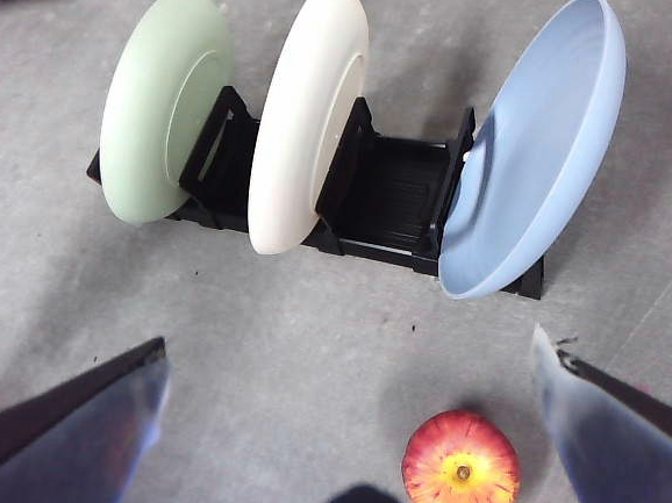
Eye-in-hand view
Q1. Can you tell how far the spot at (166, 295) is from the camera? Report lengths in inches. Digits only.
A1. 19.5

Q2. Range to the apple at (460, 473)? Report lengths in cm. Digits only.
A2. 30.2

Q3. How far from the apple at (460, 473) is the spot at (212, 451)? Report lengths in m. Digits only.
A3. 0.210

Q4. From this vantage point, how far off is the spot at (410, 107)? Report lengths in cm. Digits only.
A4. 49.5

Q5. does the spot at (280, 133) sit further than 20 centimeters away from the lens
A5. yes

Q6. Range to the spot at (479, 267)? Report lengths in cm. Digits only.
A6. 32.5

